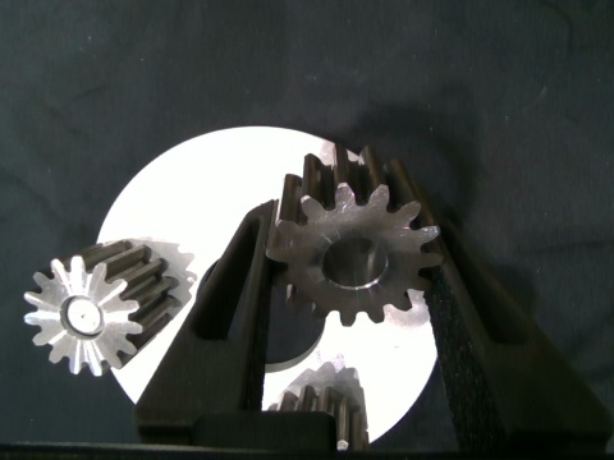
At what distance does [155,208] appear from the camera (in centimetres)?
15.4

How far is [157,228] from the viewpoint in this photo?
0.508 feet

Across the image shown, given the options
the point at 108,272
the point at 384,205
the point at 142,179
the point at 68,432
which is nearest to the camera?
the point at 384,205

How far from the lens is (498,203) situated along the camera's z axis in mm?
148

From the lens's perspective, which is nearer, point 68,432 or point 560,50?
point 560,50

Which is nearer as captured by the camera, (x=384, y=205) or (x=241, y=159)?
(x=384, y=205)

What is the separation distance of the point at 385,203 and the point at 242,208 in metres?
0.072

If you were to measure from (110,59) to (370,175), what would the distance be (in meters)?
0.113

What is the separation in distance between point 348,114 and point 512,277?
8.5 centimetres

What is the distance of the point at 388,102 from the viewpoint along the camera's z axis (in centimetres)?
14.5

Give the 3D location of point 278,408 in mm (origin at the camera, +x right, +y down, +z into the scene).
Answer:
(-11, 71, 164)

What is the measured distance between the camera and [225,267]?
9.5cm

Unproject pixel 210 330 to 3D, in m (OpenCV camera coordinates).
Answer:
(-0.019, 0.020, 0.082)

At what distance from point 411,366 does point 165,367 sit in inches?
4.36

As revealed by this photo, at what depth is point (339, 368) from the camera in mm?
160

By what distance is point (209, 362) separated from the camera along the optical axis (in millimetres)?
72

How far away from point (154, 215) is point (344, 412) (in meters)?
0.103

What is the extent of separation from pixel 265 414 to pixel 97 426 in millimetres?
160

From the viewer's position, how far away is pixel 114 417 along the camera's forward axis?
0.595ft

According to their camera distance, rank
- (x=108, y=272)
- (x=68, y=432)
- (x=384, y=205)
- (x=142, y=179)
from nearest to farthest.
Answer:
(x=384, y=205) → (x=108, y=272) → (x=142, y=179) → (x=68, y=432)

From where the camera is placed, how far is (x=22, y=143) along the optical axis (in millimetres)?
163

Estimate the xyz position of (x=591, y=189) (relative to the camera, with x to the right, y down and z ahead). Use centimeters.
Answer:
(10.0, -1.4, 14.4)

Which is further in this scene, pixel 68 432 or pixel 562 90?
pixel 68 432
